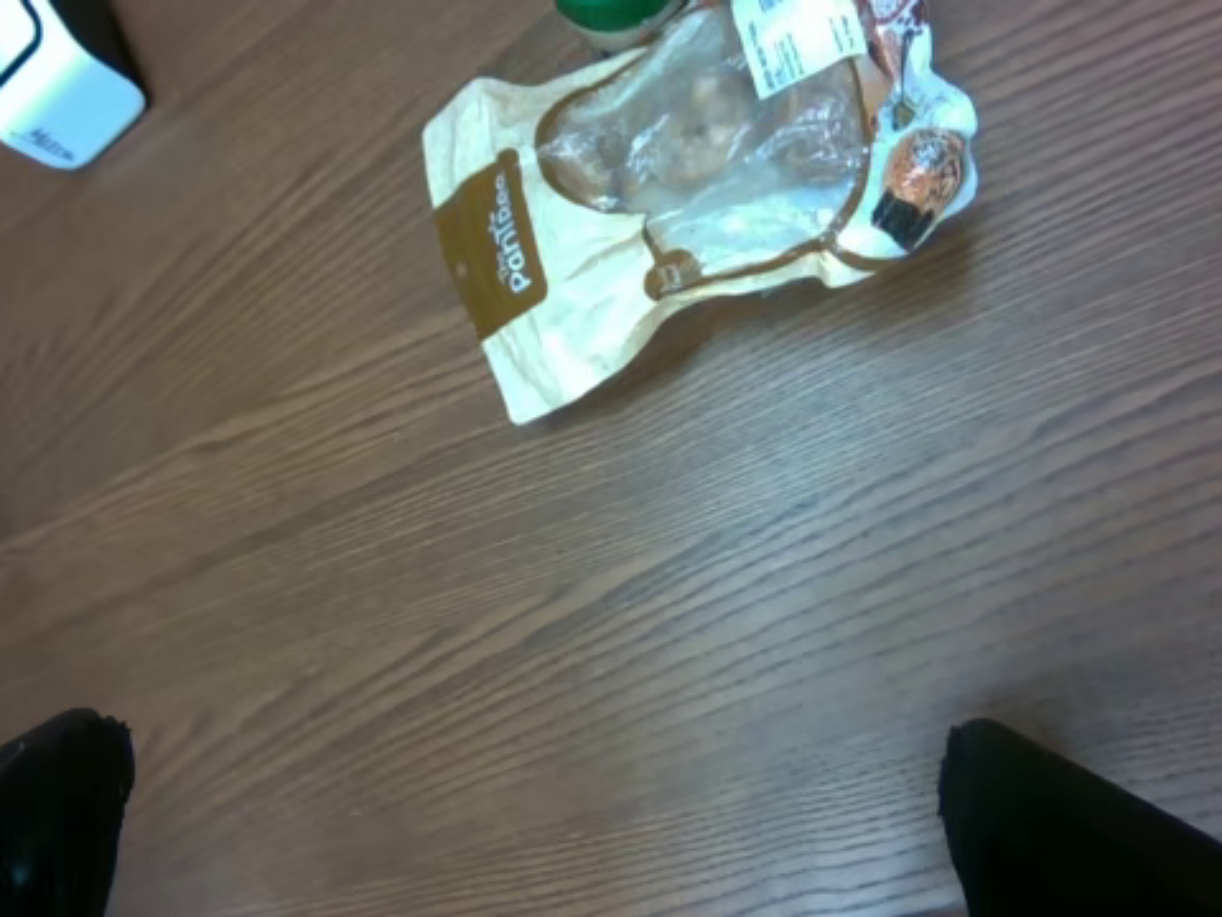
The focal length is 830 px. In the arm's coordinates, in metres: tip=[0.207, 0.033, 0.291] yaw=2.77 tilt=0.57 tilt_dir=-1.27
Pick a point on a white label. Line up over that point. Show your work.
White label: at (785, 39)
Spot straight below the gripper: (800, 540)
Gap right in the picture ≈ 0.002 m
Gap up in the picture ≈ 0.192 m
Picture right, in the arm's axes = (cos(yaw), sin(yaw)) = (cos(2.77), sin(2.77)) = (-0.932, 0.363)
Picture up, in the arm's axes = (-sin(yaw), cos(yaw)) = (-0.363, -0.932)
Move = gap right × picture right + gap up × picture up = 0.002 × (-0.932, 0.363) + 0.192 × (-0.363, -0.932) = (-0.072, -0.178) m
Goal = tip + move = (0.207, 0.033) + (-0.072, -0.178) = (0.135, -0.145) m
Distance to move = √((-0.072)² + (-0.178)²) = 0.192 m
Already lined up (within 0.02 m)? 0.192 ≥ 0.02, so no
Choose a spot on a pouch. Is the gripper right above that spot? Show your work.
Pouch: at (686, 207)
Spot straight below the gripper: (800, 540)
Gap right in the picture ≈ -0.036 m
Gap up in the picture ≈ 0.134 m
Picture right, in the arm's axes = (cos(yaw), sin(yaw)) = (cos(2.77), sin(2.77)) = (-0.932, 0.363)
Picture up, in the arm's axes = (-sin(yaw), cos(yaw)) = (-0.363, -0.932)
Move = gap right × picture right + gap up × picture up = -0.036 × (-0.932, 0.363) + 0.134 × (-0.363, -0.932) = (-0.015, -0.138) m
Goal = tip + move = (0.207, 0.033) + (-0.015, -0.138) = (0.192, -0.105) m
Distance to move = √((-0.015)² + (-0.138)²) = 0.139 m
Lined up (within 0.02 m)? 0.139 ≥ 0.02, so no
